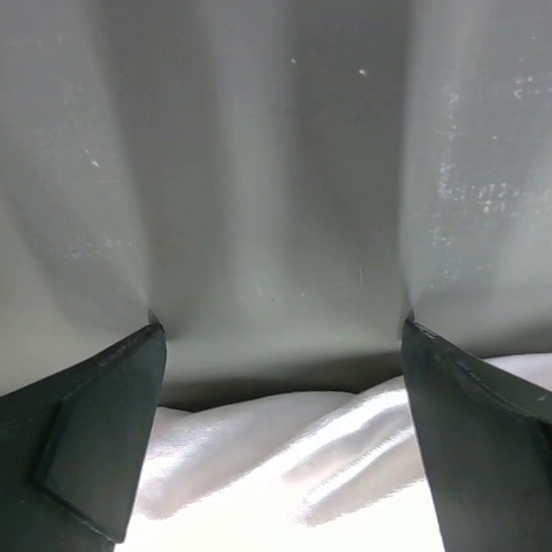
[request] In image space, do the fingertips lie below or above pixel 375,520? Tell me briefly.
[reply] In the picture, the fingertips are above pixel 375,520.
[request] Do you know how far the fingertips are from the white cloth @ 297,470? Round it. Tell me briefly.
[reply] Distance is 5 cm.
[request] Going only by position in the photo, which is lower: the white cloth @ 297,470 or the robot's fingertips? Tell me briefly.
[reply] The white cloth @ 297,470 is lower in the photo.
